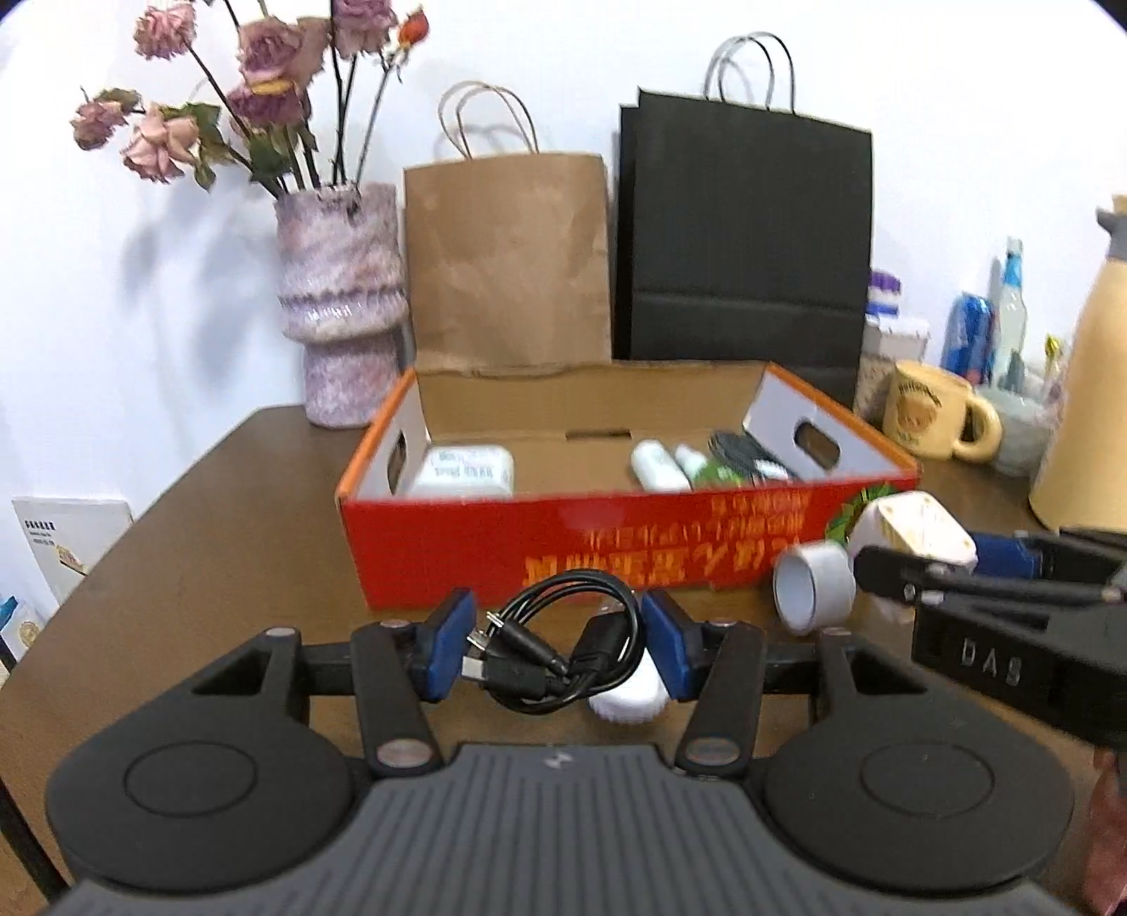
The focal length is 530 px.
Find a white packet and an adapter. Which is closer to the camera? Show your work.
White packet: at (462, 473), depth ~ 31.8 cm
Adapter: at (913, 533), depth ~ 16.8 cm
Compare the depths: 16.8 < 31.8
Closer: adapter
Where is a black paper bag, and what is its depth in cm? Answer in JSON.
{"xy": [744, 247], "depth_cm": 44.7}
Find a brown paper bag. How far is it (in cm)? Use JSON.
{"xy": [508, 261], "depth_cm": 48.9}
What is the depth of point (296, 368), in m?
0.588
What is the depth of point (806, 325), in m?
0.476
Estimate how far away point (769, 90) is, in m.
0.461
